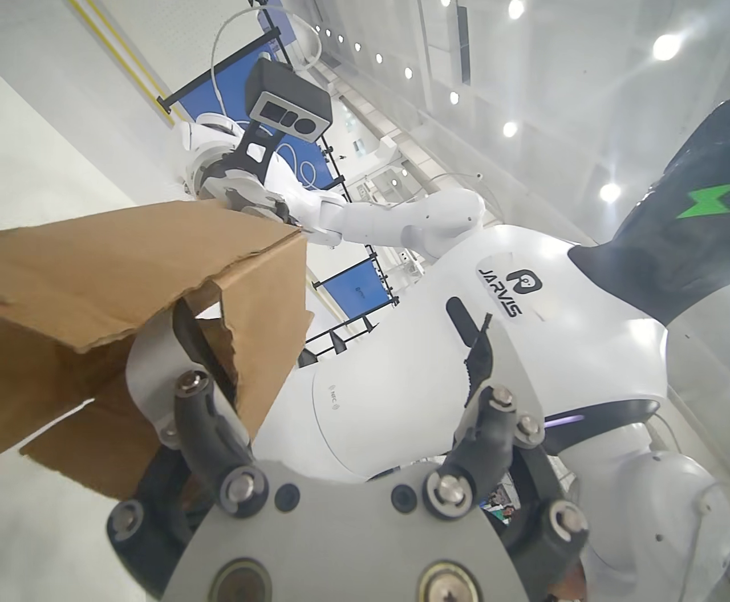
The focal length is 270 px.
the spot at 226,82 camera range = 2.23 metres
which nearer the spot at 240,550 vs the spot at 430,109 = the spot at 240,550
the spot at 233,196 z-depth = 0.23 metres
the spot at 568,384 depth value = 0.25 metres
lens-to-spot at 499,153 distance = 4.45 metres
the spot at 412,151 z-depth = 5.86 metres
